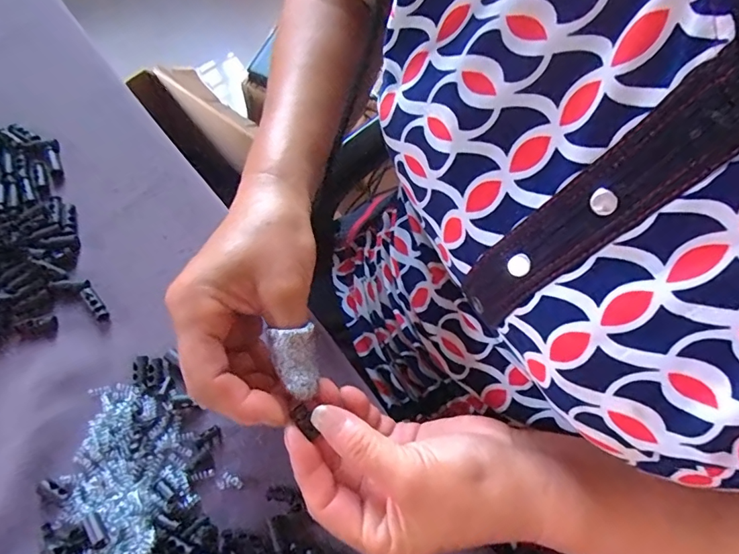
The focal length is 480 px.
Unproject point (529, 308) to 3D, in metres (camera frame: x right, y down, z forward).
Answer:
(0.072, 0.014, 0.213)

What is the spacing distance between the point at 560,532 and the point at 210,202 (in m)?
0.306

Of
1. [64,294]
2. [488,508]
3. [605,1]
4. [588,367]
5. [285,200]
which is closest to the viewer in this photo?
[605,1]

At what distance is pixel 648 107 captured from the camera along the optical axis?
0.554 feet

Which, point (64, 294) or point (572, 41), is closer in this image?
point (572, 41)

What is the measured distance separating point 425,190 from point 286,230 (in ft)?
0.251

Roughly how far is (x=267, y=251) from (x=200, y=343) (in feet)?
0.182

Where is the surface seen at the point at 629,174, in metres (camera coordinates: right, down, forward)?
(0.097, -0.039, 0.178)

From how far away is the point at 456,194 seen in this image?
9.13 inches

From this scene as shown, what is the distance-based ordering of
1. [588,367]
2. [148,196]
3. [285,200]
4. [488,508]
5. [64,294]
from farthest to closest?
1. [148,196]
2. [64,294]
3. [285,200]
4. [488,508]
5. [588,367]

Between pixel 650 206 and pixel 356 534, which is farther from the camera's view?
pixel 356 534

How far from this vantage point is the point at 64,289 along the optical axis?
1.076ft

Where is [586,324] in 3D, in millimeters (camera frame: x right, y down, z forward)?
(89, 20, 194)

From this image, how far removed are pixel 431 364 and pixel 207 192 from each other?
0.213m

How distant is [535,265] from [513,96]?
73mm

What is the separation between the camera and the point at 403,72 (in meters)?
0.249

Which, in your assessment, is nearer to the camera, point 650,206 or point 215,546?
point 650,206

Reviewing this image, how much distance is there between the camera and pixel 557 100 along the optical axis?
19.5 centimetres

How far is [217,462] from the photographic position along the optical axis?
0.292 m

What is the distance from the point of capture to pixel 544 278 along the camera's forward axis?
0.206 metres

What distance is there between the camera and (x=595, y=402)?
19.7 centimetres

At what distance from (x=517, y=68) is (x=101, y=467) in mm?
314

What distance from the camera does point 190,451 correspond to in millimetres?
295
